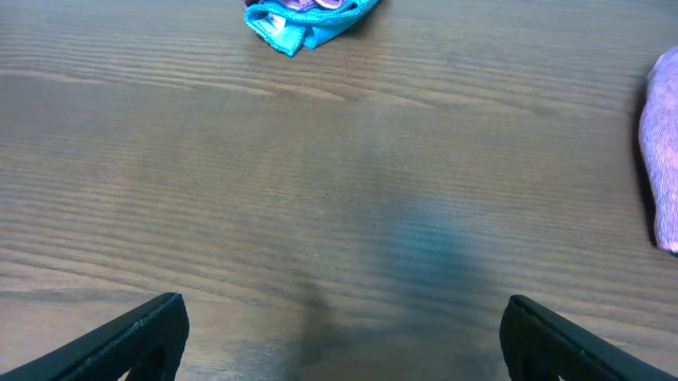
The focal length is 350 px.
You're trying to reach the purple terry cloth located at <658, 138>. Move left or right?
right
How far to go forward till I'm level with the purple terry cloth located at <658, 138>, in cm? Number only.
16.5
